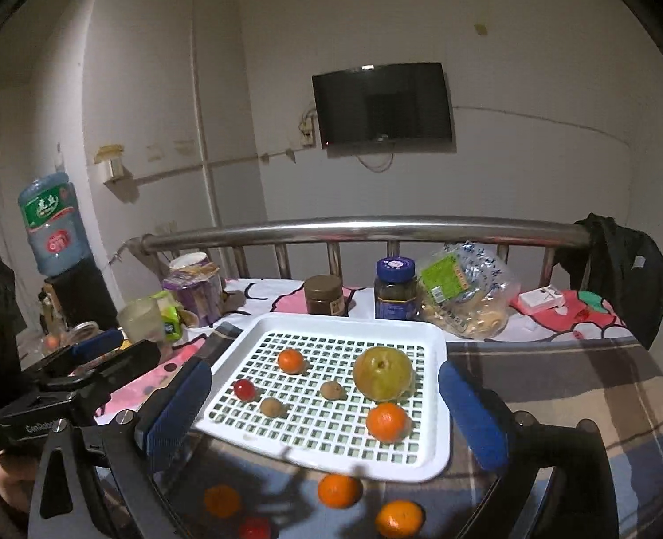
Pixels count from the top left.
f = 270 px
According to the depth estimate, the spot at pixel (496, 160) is 1.28 m from the camera.
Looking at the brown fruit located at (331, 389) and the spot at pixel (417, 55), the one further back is the spot at pixel (417, 55).
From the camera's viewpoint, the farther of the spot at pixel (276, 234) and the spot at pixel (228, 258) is the spot at pixel (228, 258).
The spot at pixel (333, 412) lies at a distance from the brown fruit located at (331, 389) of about 0.03 m.
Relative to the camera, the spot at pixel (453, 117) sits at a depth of 1.27 m.
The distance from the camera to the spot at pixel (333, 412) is 0.30 m.
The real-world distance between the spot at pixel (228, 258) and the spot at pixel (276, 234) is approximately 0.95 m.
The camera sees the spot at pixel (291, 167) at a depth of 1.69 m.
